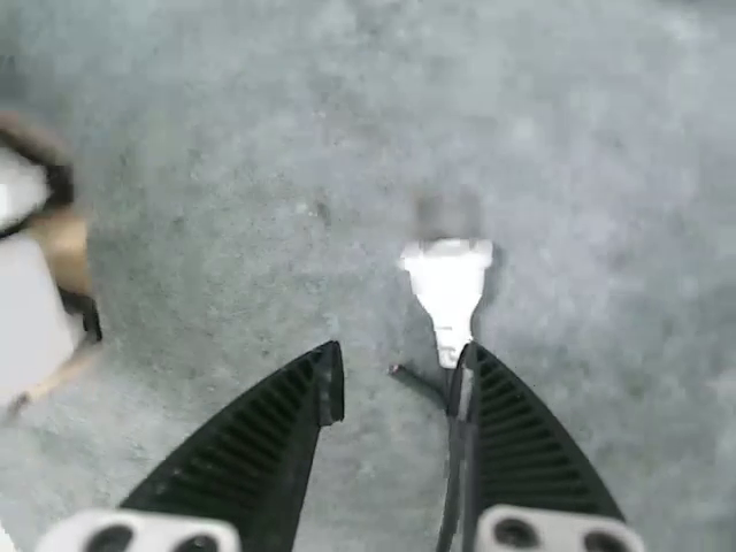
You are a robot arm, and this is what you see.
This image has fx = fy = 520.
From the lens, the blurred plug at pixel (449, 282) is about 6.0 in away.
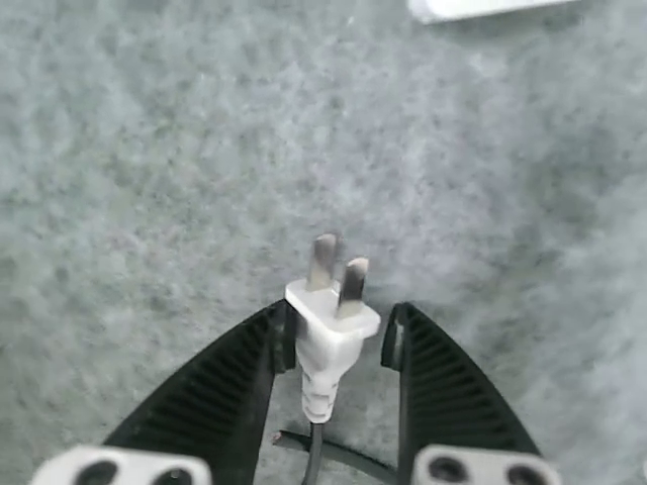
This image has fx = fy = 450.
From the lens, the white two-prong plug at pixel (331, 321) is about 4.3 in away.
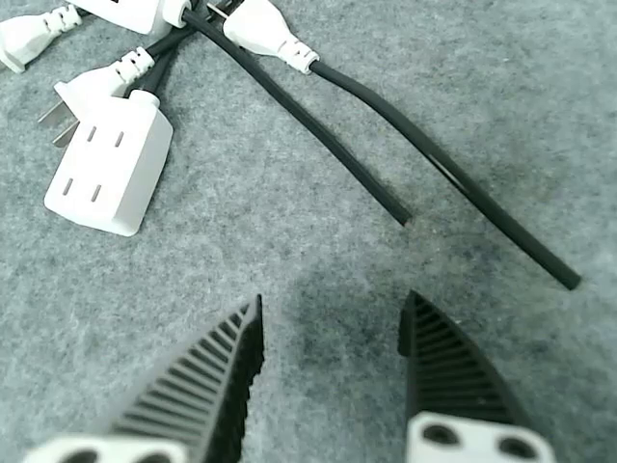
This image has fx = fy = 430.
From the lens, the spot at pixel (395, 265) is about 5.9 in away.
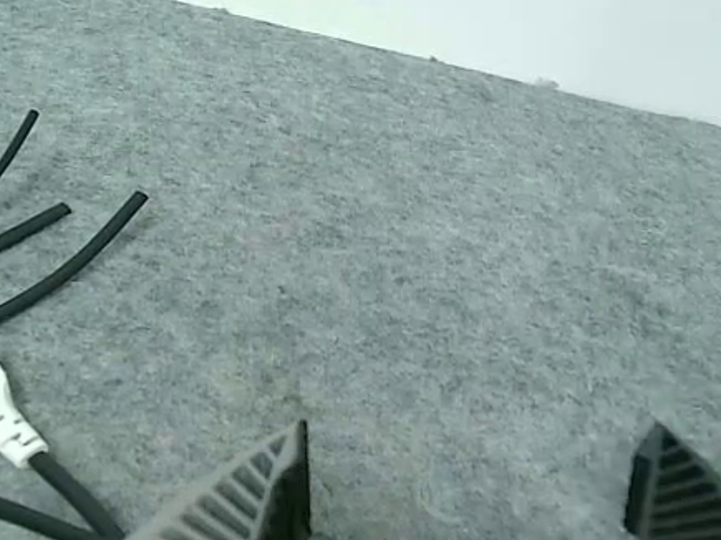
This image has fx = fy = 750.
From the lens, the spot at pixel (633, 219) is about 15.0 in away.
